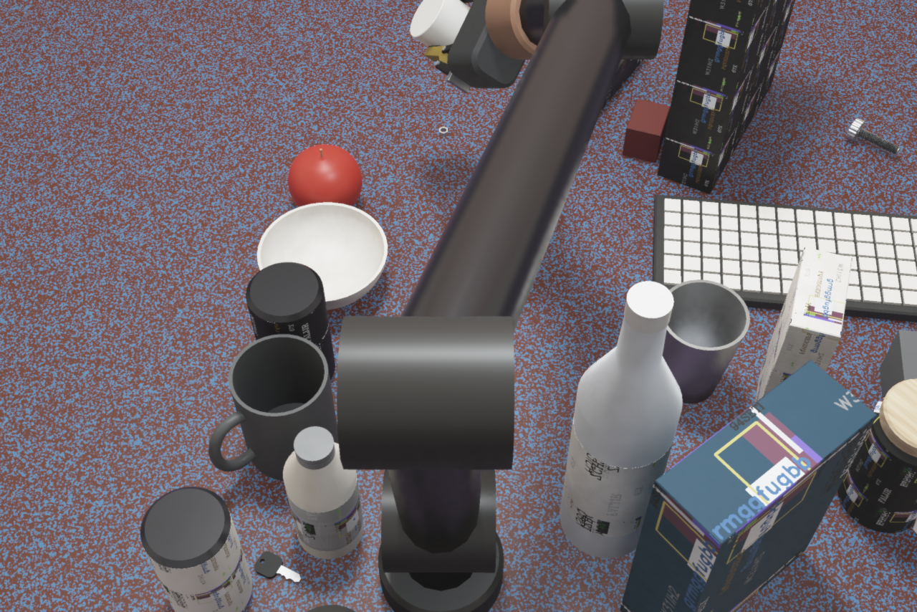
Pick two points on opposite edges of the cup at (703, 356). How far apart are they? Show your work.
Actual size ≈ 11.2 cm
Edges: (698, 402), (712, 281)
Size in pixels = sqrt((712 - 698)^2 + (402 - 281)^2) = 122 px
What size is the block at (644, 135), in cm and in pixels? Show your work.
Actual size ≈ 6.2 cm
Edges: (639, 158), (652, 101)
Size in pixels = sqrt((652 - 639)^2 + (158 - 101)^2) = 58 px
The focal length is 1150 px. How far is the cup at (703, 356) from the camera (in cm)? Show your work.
Distance from the camera = focal length * actual size / size in pixels = 1150 * 11.2 / 122 = 105.6 cm
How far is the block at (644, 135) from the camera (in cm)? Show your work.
Distance from the camera = focal length * actual size / size in pixels = 1150 * 6.2 / 58 = 122.9 cm
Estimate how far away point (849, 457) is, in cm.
82.3
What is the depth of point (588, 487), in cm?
88.0
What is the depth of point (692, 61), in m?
1.09
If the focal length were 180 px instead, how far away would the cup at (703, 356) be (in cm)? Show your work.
Distance from the camera = focal length * actual size / size in pixels = 180 * 11.2 / 122 = 16.5 cm
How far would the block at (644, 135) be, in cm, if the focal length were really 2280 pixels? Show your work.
Distance from the camera = focal length * actual size / size in pixels = 2280 * 6.2 / 58 = 243.7 cm
